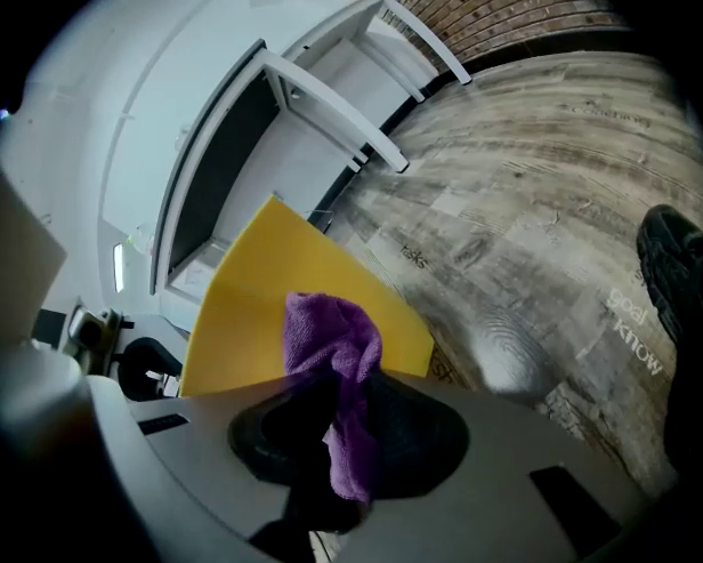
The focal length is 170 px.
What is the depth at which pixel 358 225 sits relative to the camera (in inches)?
28.14

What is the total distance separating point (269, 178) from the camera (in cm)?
110.4

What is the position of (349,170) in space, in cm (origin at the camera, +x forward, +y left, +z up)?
(121.2, 1.3, 86.5)

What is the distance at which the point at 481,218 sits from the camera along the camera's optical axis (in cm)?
28.0

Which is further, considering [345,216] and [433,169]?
[345,216]

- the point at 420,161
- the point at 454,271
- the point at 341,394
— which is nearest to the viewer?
the point at 341,394

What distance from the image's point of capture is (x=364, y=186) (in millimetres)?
919

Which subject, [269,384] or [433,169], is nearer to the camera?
[269,384]

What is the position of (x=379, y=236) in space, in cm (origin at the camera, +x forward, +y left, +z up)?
(54.3, -9.0, 14.4)

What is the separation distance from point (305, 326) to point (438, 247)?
333 millimetres

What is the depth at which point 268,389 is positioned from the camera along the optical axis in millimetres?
63

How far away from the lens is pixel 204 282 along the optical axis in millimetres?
1074

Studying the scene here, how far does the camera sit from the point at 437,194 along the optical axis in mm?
410

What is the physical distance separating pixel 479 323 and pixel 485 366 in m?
0.062

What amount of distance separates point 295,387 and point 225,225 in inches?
61.73

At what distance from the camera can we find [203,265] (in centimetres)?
101.4

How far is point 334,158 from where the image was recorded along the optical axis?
1.142 meters

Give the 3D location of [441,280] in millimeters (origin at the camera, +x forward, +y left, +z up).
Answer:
(303, -169, 2)

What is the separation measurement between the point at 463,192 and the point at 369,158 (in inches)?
45.05

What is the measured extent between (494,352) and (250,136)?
1376mm

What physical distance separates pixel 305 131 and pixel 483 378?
5.029 ft

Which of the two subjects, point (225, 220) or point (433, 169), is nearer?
point (433, 169)

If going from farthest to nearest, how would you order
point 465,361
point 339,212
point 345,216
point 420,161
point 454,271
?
point 339,212 > point 345,216 > point 420,161 > point 454,271 > point 465,361
